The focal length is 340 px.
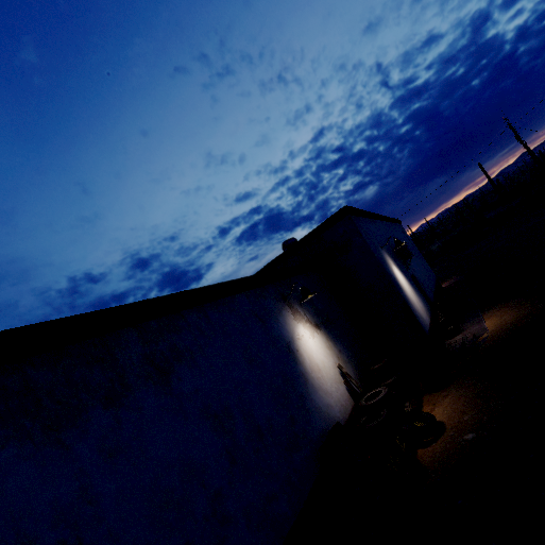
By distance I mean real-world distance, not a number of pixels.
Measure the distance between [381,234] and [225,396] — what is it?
9.81 metres

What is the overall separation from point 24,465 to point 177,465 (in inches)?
54.2

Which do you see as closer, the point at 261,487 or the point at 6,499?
the point at 6,499

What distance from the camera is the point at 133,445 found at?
3.33m

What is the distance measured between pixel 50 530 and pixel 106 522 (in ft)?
1.38

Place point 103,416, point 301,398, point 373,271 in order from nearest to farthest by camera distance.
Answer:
point 103,416 → point 301,398 → point 373,271

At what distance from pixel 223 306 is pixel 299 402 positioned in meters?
2.09

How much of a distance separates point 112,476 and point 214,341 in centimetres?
222

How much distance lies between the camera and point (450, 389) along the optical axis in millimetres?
7009

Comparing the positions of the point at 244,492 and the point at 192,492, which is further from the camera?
the point at 244,492

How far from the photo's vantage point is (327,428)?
5903 mm

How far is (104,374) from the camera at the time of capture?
139 inches

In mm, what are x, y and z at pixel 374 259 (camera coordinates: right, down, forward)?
(2875, -319, 9392)

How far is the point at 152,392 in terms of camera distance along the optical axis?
3814mm

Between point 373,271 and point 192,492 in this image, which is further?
point 373,271

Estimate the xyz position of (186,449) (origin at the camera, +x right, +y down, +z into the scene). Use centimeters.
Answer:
(-94, 198, 370)

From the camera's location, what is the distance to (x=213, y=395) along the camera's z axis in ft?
14.5

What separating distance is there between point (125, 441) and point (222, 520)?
1.37 m

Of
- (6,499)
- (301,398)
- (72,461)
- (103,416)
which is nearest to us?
(6,499)

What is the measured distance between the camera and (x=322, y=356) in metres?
7.27

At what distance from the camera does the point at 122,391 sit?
3.57 meters

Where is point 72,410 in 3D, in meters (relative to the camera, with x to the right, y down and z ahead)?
(-1.81, 1.27, 3.13)

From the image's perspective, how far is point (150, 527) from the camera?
9.89 ft
